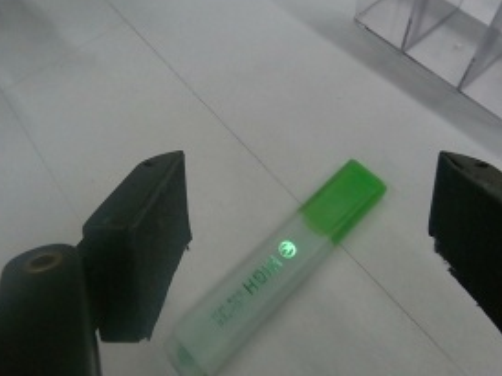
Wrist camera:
Query: Does a tool sliding straight from the green-capped highlighter at pixel (217,325) to the green cap at pixel (347,197) move toward the image's right edge?
Result: yes
Query: If the aim is to nudge the green cap at pixel (347,197) so it ends up further from the green-capped highlighter at pixel (217,325), should the gripper contact the green cap at pixel (347,197) on its right or left side from the camera's perspective?
Result: left
